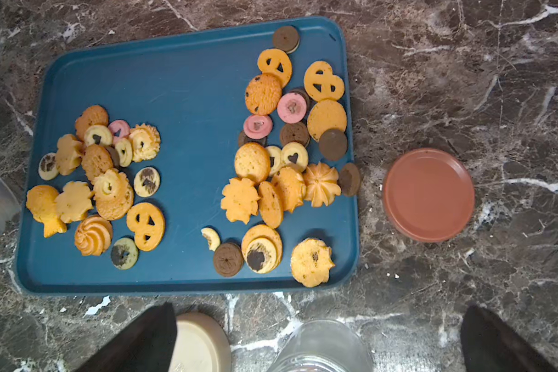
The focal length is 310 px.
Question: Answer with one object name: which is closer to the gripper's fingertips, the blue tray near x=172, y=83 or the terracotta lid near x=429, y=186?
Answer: terracotta lid

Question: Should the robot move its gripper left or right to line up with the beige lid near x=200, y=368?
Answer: left

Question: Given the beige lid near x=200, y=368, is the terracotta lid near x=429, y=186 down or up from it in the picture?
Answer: up

